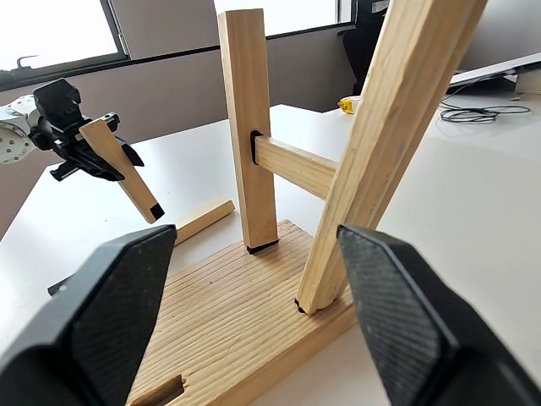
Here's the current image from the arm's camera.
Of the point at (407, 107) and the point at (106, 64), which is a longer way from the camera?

point at (106, 64)

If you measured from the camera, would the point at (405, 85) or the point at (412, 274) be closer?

point at (412, 274)

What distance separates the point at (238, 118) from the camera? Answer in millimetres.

221

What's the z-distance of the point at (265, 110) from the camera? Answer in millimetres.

229

